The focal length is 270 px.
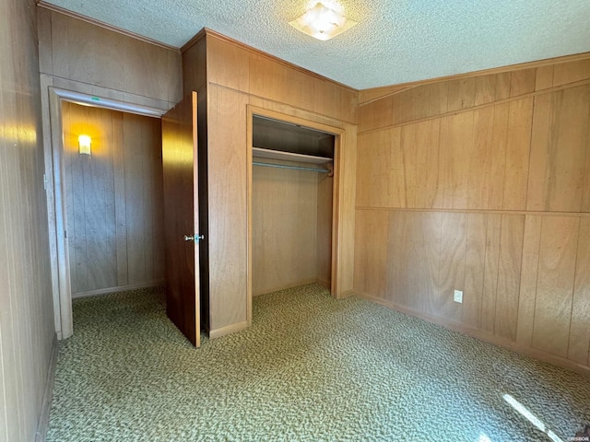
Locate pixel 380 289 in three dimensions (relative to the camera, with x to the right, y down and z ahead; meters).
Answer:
(1.06, 0.85, 3.35)

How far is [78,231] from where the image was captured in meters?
3.37

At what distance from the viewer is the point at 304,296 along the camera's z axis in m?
3.60

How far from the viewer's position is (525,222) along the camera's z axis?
2.29 m

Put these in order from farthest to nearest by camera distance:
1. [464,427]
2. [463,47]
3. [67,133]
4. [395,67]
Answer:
1. [67,133]
2. [395,67]
3. [463,47]
4. [464,427]

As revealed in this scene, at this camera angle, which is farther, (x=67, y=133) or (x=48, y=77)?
(x=67, y=133)

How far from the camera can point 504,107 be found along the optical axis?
237cm

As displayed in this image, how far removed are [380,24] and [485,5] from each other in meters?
0.65

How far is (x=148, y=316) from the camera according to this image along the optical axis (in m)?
2.87

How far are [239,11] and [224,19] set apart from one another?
7.2 inches

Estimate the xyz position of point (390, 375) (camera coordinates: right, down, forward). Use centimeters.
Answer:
(70, 113, 198)

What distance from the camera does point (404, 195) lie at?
3059 mm

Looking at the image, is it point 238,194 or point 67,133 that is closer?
point 238,194

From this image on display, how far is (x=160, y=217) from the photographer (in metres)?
3.91

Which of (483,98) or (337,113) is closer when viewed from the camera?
(483,98)

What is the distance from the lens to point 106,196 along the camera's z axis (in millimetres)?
3504

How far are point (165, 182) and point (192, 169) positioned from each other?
686mm

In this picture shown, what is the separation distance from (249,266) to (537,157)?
8.74 feet

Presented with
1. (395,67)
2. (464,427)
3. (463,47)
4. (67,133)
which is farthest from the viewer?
(67,133)

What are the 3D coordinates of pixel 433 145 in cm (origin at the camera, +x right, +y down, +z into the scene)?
(144, -79, 281)

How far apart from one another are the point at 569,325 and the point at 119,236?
15.7 feet

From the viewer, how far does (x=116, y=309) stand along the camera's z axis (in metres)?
3.01

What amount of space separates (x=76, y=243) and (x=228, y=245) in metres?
2.28
